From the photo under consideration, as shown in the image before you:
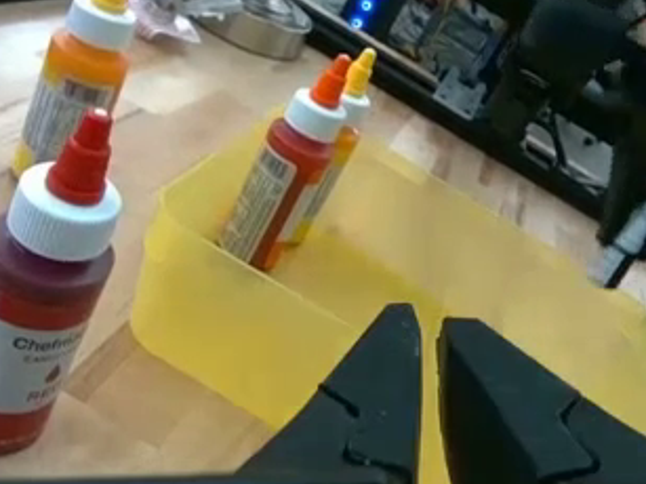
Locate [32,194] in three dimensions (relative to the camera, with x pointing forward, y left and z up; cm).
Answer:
(19.2, 7.9, 1.3)

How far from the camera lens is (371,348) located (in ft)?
0.287

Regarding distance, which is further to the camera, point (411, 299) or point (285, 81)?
point (285, 81)

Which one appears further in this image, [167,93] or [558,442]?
[167,93]

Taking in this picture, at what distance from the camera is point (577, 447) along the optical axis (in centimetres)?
6.3

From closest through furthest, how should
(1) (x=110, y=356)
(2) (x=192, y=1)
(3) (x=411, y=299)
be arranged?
(1) (x=110, y=356)
(3) (x=411, y=299)
(2) (x=192, y=1)

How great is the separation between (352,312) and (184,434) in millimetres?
149

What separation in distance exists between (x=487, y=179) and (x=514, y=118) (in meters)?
0.107

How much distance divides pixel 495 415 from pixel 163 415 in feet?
0.758

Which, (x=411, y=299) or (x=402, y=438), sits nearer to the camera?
(x=402, y=438)

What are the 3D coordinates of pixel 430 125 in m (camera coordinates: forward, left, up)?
(0.762, -0.123, 0.132)

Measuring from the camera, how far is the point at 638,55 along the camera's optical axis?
1.042 feet

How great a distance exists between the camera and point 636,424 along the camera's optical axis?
1.149ft

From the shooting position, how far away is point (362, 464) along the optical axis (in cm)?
6.0

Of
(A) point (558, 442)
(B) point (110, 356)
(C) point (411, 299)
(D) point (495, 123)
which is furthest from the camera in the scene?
(D) point (495, 123)

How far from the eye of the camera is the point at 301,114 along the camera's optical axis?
0.335 meters

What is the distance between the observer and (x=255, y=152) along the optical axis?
0.377 m

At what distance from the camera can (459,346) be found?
0.291 ft

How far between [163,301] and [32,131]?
0.119 meters

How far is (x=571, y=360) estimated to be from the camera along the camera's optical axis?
1.377 ft

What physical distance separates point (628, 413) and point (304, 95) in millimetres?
241

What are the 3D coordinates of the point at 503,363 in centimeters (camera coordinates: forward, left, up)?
(8.3, -2.2, -1.5)

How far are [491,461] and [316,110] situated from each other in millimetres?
274
